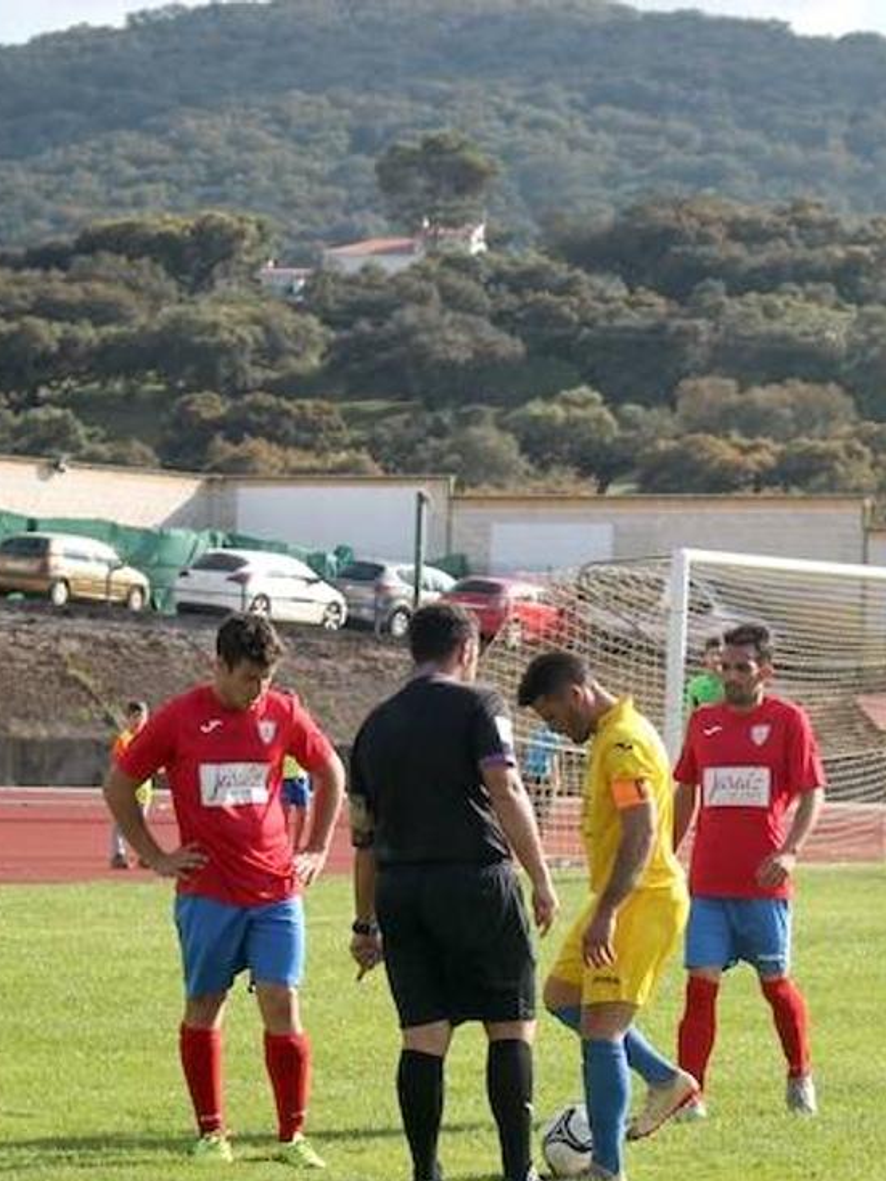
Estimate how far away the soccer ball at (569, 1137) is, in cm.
1106.2
